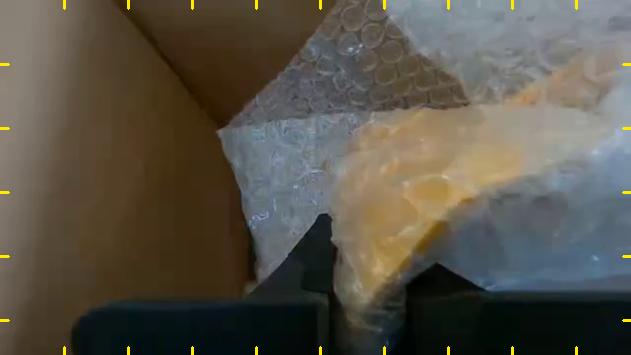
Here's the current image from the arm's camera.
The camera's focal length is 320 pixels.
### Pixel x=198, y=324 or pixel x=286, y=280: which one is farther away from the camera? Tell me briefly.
Checking pixel x=198, y=324 against pixel x=286, y=280, the farther from the camera turns out to be pixel x=286, y=280.

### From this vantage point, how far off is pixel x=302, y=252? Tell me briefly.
The depth of pixel x=302, y=252 is 3 in.

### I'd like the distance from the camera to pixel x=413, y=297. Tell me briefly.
The depth of pixel x=413, y=297 is 2 in.

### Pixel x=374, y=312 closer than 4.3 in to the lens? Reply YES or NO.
YES.

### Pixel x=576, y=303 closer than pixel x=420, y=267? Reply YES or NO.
YES.

